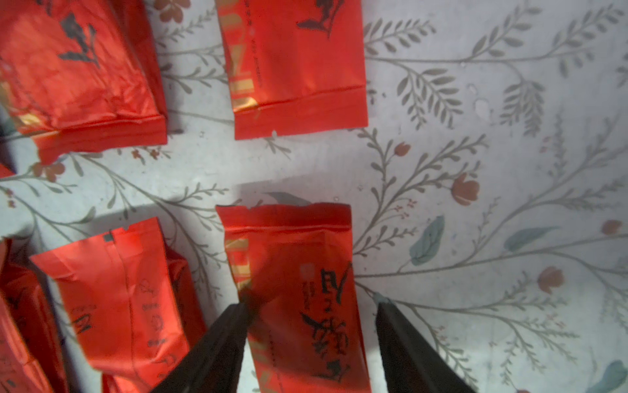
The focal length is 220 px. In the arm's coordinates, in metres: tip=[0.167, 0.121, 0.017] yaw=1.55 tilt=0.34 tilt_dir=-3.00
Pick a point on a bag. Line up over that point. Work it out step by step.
Bag: pixel (299, 315)
Where the gripper would land: (312, 318)
Offset right in the picture ≈ -0.005 m
Offset up in the picture ≈ 0.003 m
Picture right, in the arm's axes = (cos(yaw), sin(yaw)) = (cos(1.55), sin(1.55)) = (0.021, 1.000)
Picture up, in the arm's axes = (-sin(yaw), cos(yaw)) = (-1.000, 0.021)
Move = offset right * picture right + offset up * picture up = -0.005 * (0.021, 1.000) + 0.003 * (-1.000, 0.021) = (-0.003, -0.005) m
Target = tip + move = (0.167, 0.121) + (-0.003, -0.005) = (0.164, 0.116) m
Length of the move = sqrt((-0.003)^2 + (-0.005)^2) = 0.006 m
Lined up already (within 0.02 m)? 0.006 < 0.02, so yes
